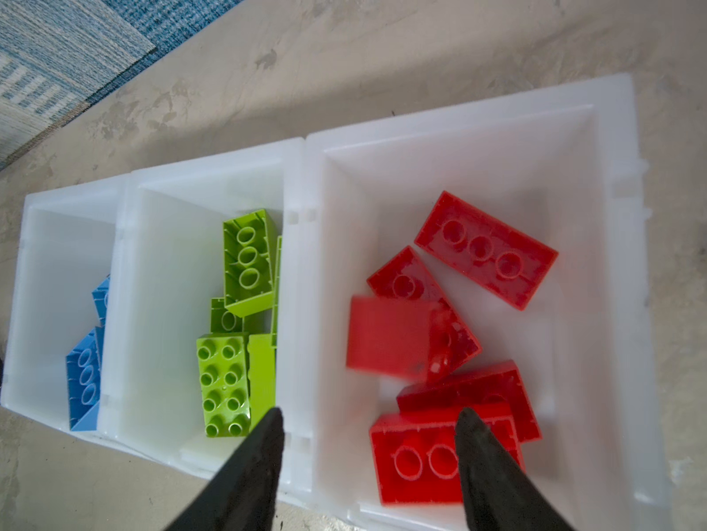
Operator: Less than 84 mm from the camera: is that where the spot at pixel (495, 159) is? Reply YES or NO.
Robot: NO.
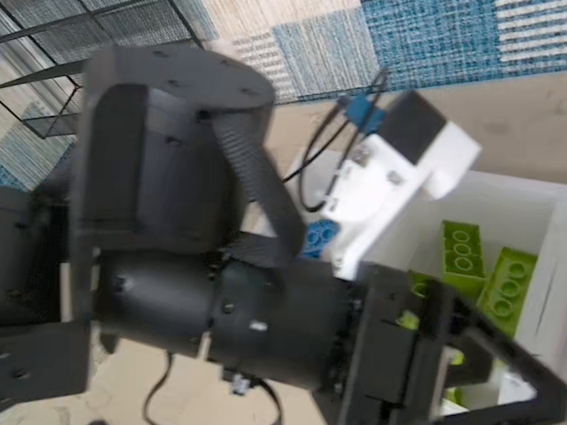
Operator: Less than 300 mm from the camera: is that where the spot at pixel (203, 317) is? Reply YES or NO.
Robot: YES.
